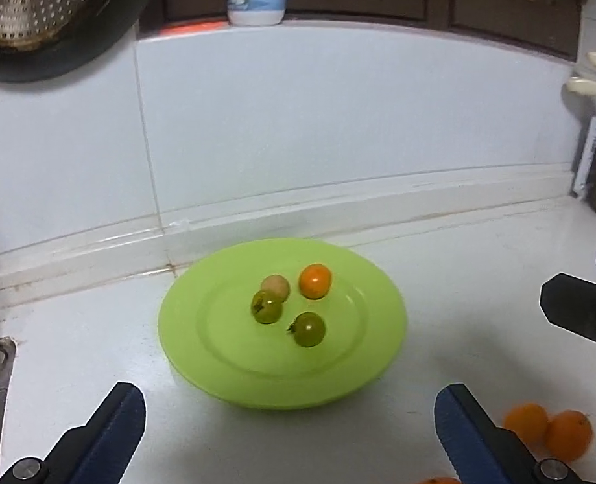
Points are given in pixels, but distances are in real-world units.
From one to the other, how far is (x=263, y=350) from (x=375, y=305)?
111mm

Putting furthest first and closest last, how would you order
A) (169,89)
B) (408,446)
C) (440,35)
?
1. (440,35)
2. (169,89)
3. (408,446)

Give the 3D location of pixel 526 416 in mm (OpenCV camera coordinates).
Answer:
(166, 121, 232)

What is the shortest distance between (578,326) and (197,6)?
1.434 feet

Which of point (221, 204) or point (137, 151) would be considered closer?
point (137, 151)

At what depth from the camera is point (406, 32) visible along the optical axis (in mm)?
409

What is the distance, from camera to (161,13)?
14.23 inches

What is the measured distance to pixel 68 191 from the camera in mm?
358

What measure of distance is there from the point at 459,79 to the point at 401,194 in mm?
173

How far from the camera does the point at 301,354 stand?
320mm

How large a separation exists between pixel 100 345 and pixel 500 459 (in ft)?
1.140

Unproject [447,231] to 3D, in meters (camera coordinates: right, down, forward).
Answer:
(0.198, -0.016, 0.502)

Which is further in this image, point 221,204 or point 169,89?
point 221,204

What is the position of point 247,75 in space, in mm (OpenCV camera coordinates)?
(-49, -167, 371)

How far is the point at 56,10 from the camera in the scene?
0.237m

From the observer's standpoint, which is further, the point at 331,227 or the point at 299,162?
the point at 331,227

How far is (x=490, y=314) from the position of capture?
1.196 feet

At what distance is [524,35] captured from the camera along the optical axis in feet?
1.718

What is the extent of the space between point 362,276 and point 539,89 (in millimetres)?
435

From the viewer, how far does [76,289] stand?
0.395 meters

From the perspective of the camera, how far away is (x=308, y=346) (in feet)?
1.069

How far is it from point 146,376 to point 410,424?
21.5 cm

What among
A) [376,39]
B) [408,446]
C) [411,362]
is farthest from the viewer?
[376,39]
